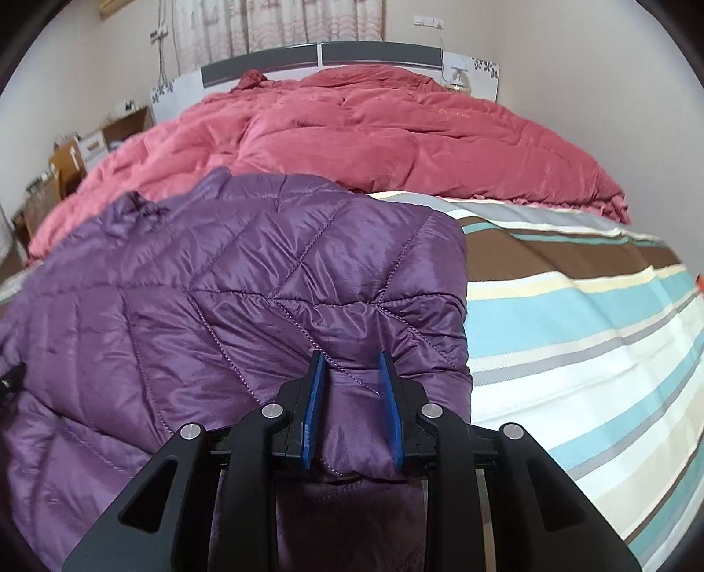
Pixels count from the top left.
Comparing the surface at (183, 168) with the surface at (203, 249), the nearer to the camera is the surface at (203, 249).
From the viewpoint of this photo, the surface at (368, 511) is 76 mm away.
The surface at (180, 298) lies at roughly 121 mm from the camera.
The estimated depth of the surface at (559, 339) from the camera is 139 mm.
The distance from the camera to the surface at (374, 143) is 399 mm.
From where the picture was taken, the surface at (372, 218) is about 151 mm away.
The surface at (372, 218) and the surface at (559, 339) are 146 mm apart.
